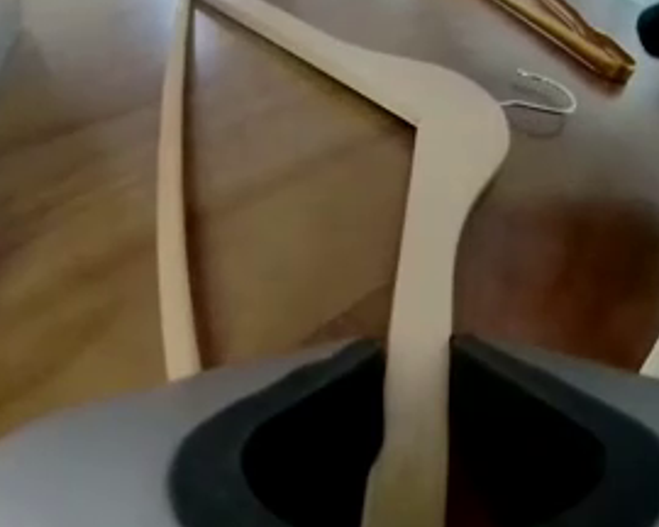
point-to-point distance the point at <191, 147>–the point at <120, 289> (centimeters) = 7.2
3D distance between the point at <638, 140> and the point at <484, 15> (centimeters) = 16.4
depth to the point at <325, 115> (centimeters) = 17.9
the point at <638, 140> depth (from camera) (centimeters) = 17.3
the point at <191, 147> depth (from camera) (centimeters) = 16.9
sensor-to-point at <120, 289> distance (centimeters) = 13.9
